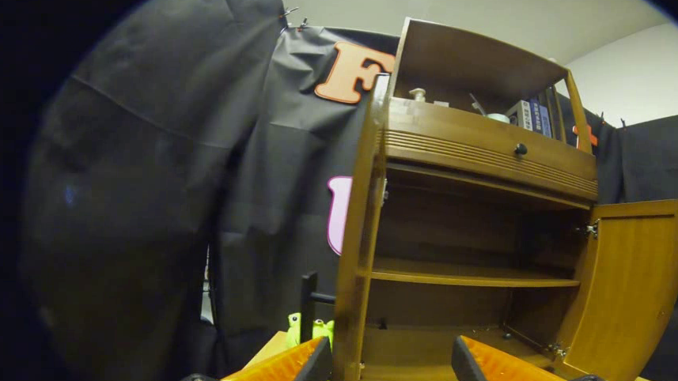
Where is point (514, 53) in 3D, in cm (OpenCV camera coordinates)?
(44.9, -47.7, 49.0)

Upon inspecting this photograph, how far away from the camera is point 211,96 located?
59.1 centimetres

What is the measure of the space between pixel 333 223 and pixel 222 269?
1.096ft

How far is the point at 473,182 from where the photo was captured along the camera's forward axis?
400 mm

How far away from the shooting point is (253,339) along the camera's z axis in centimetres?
57.0

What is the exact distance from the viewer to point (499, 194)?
0.454 metres

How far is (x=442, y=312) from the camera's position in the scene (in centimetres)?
66.7

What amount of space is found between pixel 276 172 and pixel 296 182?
0.063m

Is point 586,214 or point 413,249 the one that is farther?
point 413,249

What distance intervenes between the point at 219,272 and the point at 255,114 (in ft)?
1.569

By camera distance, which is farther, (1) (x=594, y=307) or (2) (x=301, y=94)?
(2) (x=301, y=94)

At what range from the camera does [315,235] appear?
684 millimetres

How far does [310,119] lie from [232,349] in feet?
2.528

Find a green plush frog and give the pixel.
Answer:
(294,335)

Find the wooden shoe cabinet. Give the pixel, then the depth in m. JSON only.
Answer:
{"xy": [490, 151], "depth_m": 0.396}

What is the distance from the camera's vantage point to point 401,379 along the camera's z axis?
358 millimetres

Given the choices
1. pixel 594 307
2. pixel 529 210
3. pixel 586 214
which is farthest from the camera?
pixel 529 210

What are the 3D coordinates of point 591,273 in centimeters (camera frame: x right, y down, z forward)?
(55.1, 19.0, 31.9)

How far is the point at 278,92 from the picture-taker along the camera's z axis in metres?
0.704
